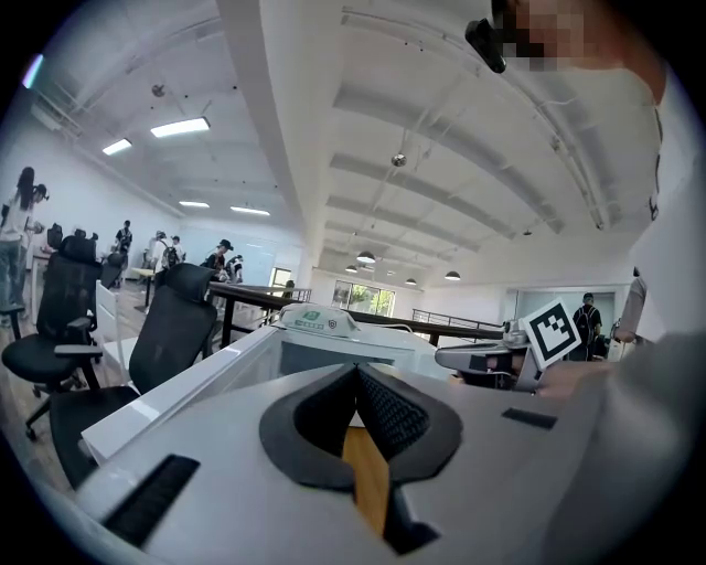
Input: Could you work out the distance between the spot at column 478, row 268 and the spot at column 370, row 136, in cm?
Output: It's about 526.0 centimetres.
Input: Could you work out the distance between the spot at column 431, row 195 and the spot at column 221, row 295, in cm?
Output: It's about 410.4 centimetres.
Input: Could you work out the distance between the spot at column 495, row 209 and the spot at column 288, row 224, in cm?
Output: It's about 567.8 centimetres.
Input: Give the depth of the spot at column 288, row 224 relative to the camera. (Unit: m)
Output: Maybe 4.698 metres.
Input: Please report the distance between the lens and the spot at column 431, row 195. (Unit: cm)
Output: Roughly 332.7 centimetres from the viewpoint.
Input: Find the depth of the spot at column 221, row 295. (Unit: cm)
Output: I'd estimate 82.9 centimetres.
